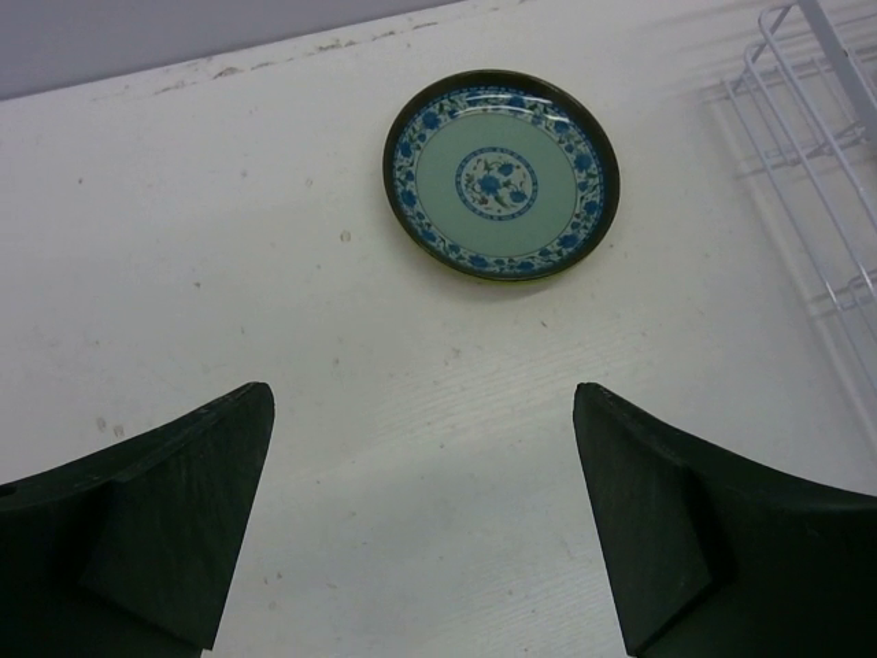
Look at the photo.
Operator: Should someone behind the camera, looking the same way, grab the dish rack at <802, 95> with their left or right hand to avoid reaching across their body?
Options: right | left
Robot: right
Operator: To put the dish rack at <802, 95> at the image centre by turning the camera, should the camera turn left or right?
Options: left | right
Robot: right
